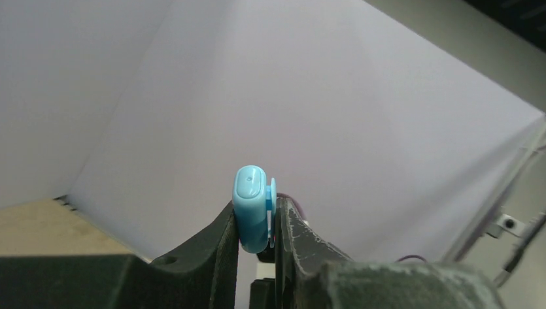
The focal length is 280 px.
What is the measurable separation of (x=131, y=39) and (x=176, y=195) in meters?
0.441

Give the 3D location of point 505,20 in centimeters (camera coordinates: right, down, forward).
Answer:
(176.7, -102.0, 209.2)

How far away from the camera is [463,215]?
0.751 m

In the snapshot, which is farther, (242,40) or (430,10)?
(430,10)

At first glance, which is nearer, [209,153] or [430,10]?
[209,153]

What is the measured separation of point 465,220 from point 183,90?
86.8 cm

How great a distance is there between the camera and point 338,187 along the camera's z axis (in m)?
0.781

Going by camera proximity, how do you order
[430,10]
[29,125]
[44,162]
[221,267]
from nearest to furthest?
1. [221,267]
2. [29,125]
3. [44,162]
4. [430,10]

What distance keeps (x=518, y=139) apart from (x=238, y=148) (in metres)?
0.752

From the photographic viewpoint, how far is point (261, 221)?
120 millimetres

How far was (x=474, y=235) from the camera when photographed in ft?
2.395

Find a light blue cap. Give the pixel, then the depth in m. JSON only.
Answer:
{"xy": [251, 209], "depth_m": 0.114}

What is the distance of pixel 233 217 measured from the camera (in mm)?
121

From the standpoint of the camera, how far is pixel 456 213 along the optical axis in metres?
0.752

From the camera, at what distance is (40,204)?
2.480 ft

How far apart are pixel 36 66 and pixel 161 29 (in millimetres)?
346

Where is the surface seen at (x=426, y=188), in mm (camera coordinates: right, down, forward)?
(420, 93, 756)

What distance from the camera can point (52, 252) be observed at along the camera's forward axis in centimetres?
64.3
